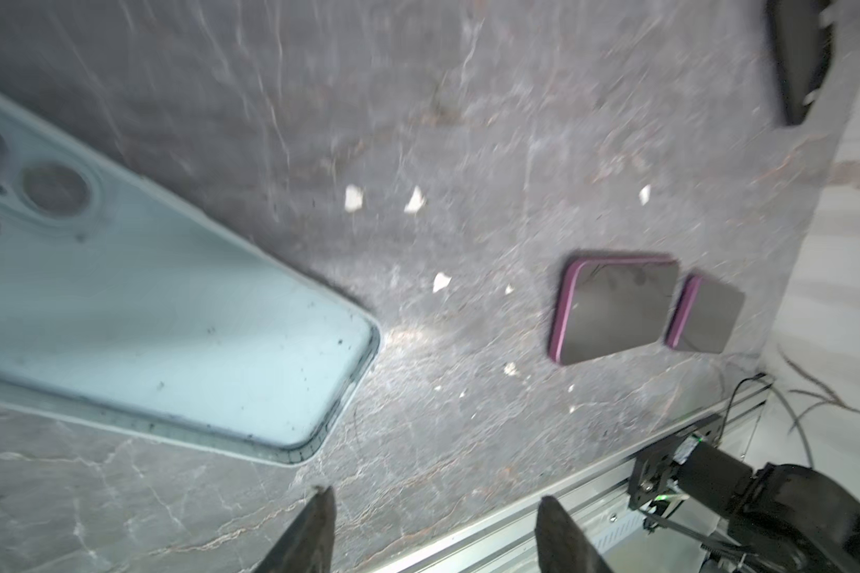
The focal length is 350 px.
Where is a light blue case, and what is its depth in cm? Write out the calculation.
Pixel: (105, 312)
Edges: (34, 411), (161, 188)
Size in pixels = √((161 − 34)² + (411 − 188)²) = 257 px
Actual size ≈ 7.9 cm
Distance from the camera = focal length × actual size ÷ size in pixels = 350 × 7.9 ÷ 257 = 10.8 cm
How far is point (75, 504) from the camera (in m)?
0.127
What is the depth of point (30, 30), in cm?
9.2
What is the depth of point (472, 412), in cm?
22.5
